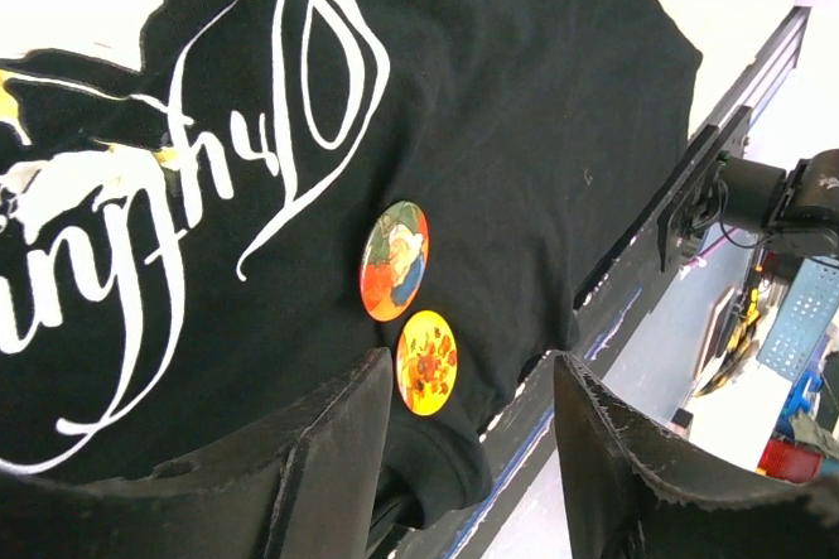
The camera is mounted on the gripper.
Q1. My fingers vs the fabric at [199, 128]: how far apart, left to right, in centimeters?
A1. Left 6.4 centimeters

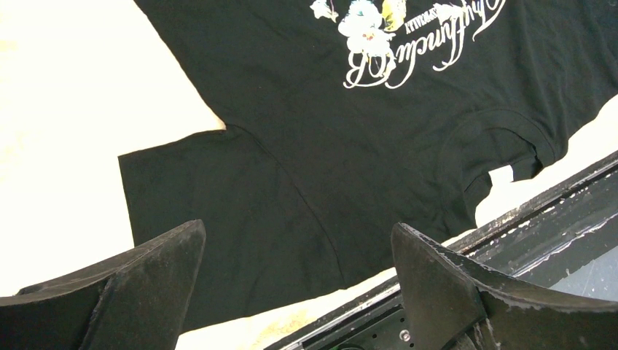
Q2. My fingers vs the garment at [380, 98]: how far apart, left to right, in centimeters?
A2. Right 8.2 centimeters

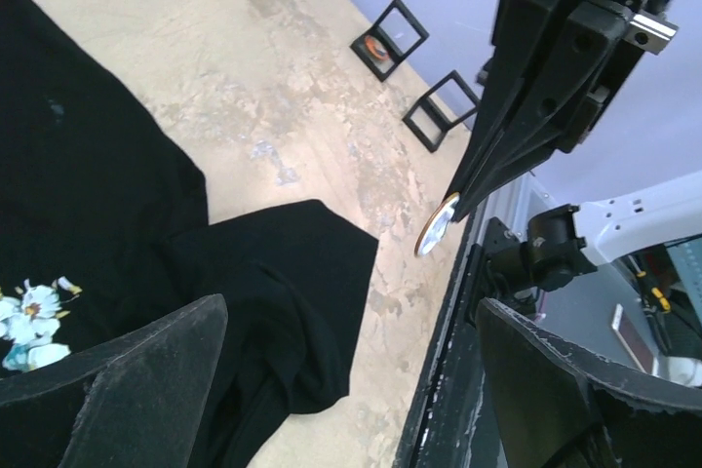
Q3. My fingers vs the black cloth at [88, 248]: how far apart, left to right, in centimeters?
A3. Left 20.1 centimeters

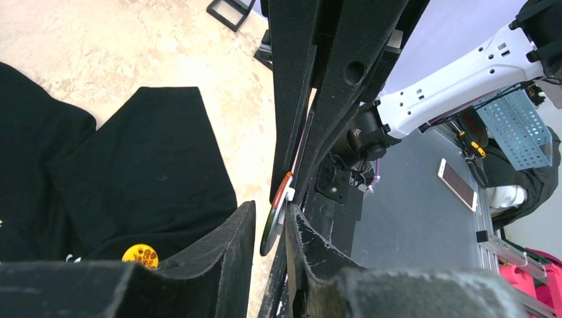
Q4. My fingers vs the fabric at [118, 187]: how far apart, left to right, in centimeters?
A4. Left 20.3 centimeters

